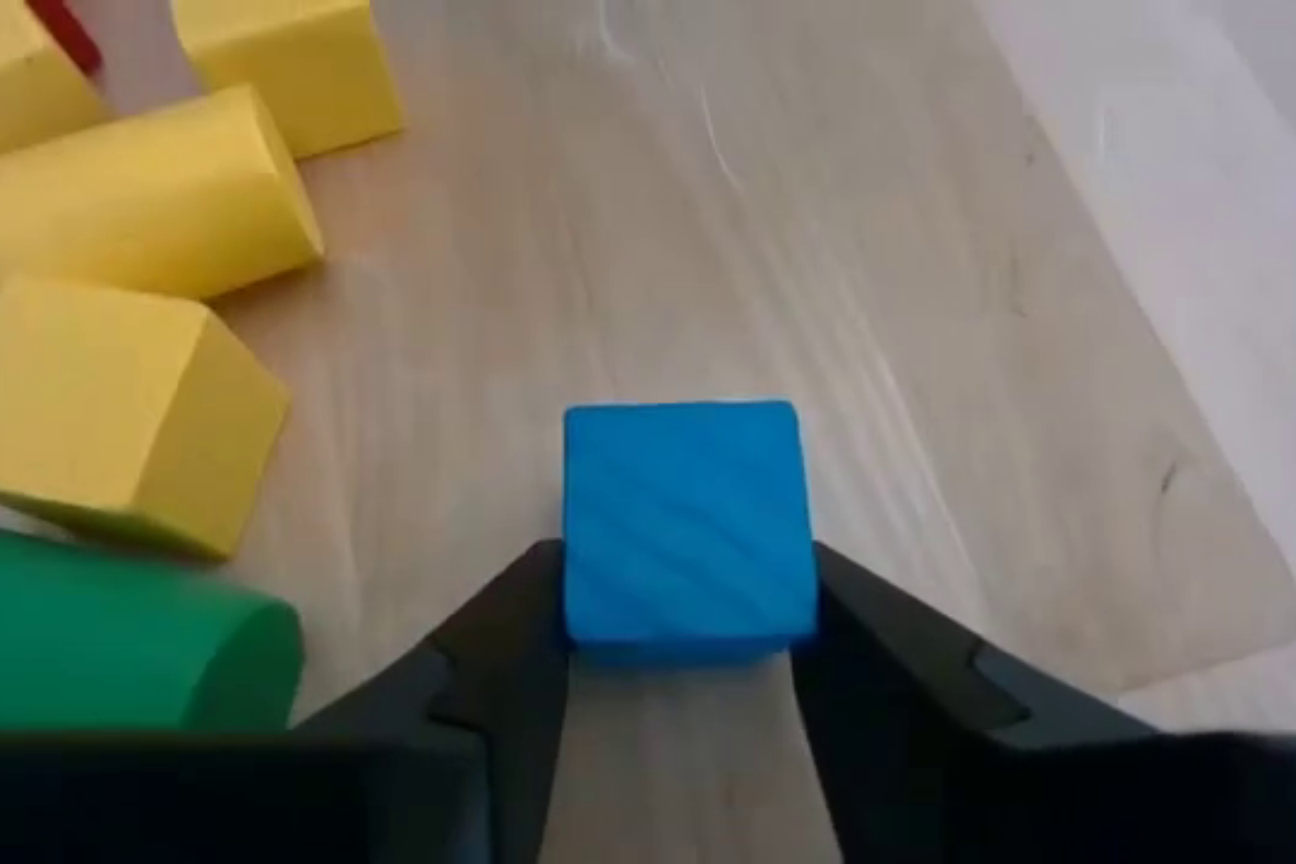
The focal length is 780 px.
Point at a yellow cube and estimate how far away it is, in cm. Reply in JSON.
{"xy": [298, 46], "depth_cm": 12.6}
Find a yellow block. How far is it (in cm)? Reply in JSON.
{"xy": [106, 418], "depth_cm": 9.9}
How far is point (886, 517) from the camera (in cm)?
12.4
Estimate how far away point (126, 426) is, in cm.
9.9
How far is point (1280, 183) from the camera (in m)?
0.146
